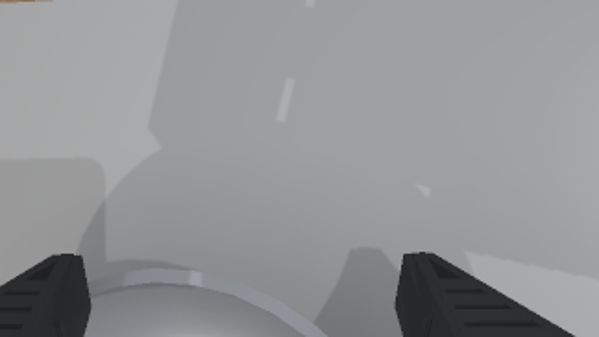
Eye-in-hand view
* **end effector lateral offset to the spot at pixel (182, 213) (centimeters; use signs: + is right):** -1.6
* **tool tip to the spot at pixel (182, 213) along axis (centimeters):** 3.2
